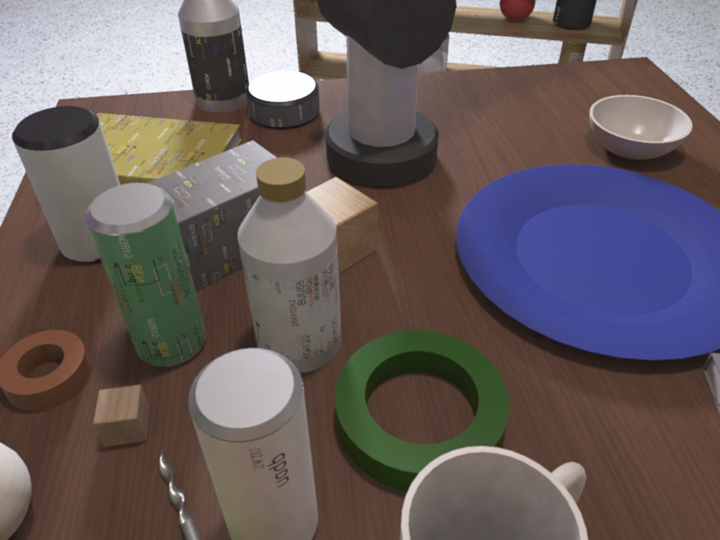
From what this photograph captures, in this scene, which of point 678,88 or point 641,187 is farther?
point 678,88

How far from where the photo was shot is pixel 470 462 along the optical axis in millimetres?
299

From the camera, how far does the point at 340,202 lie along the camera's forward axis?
1.742 ft

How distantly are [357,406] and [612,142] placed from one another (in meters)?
0.417

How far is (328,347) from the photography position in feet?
1.517

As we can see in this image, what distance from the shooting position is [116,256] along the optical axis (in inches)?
15.53

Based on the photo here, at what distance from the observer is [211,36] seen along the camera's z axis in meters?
0.700

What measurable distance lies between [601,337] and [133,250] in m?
0.337

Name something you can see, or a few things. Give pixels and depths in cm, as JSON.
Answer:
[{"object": "can", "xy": [256, 444], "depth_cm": 27.8}, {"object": "block", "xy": [121, 415], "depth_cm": 40.7}]

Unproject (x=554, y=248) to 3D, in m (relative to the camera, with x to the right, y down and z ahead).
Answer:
(0.173, -0.019, 0.561)

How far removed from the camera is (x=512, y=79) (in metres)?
0.818

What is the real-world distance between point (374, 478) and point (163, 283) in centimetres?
18.7

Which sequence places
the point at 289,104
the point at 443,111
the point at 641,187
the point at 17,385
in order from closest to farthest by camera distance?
the point at 17,385 < the point at 641,187 < the point at 289,104 < the point at 443,111

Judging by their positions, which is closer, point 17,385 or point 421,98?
point 17,385

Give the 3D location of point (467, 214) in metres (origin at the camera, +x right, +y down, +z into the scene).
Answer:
(0.099, -0.051, 0.582)

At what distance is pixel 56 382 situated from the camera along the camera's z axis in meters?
0.437

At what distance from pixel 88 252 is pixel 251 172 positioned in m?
0.160

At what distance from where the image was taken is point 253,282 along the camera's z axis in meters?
0.416
